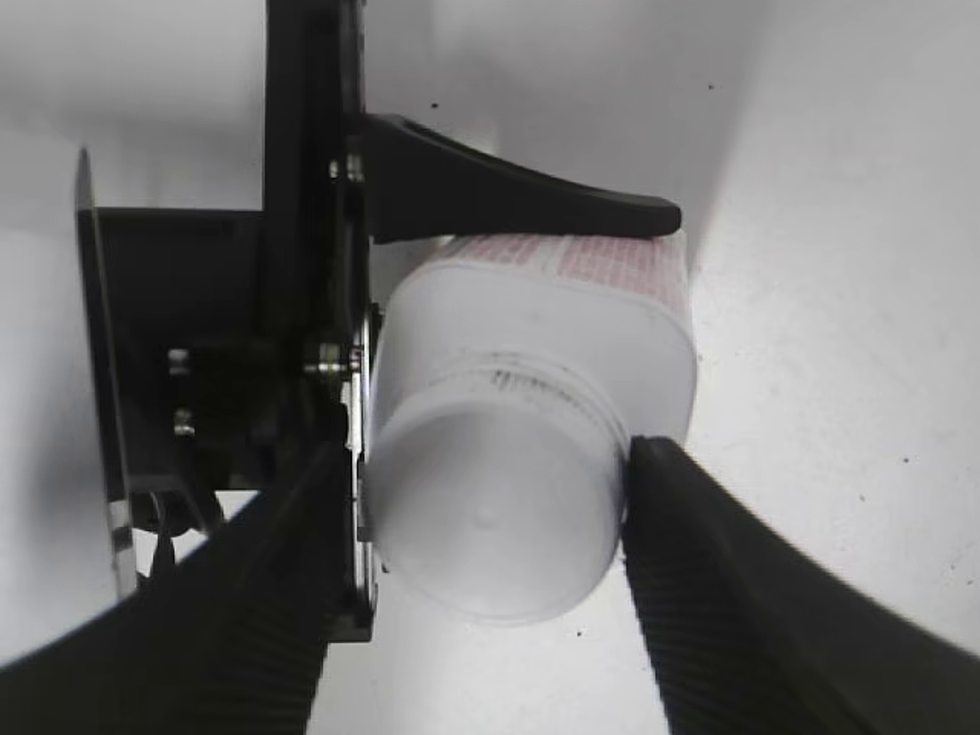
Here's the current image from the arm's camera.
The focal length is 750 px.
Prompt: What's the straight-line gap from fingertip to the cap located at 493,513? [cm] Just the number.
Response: 1.0

